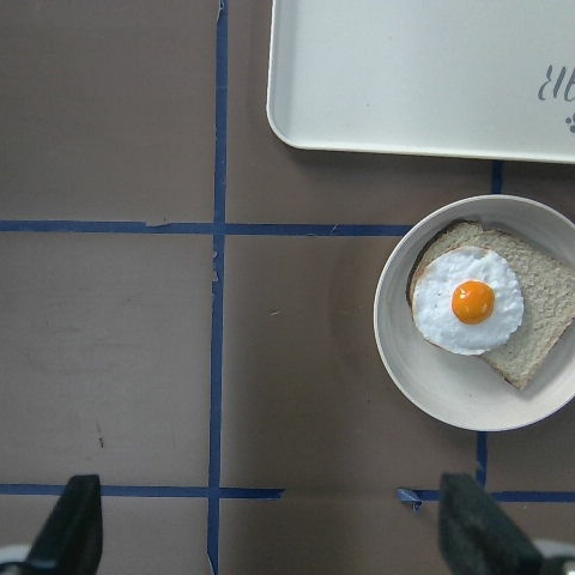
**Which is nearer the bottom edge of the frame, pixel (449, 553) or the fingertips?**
pixel (449, 553)

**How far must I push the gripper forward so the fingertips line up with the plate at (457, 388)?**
32.5 cm

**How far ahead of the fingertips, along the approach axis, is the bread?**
31.1 cm

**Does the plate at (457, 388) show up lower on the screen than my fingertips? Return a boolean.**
false

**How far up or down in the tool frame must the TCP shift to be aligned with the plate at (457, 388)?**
down by 6.7 cm

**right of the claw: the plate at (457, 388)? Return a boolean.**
true

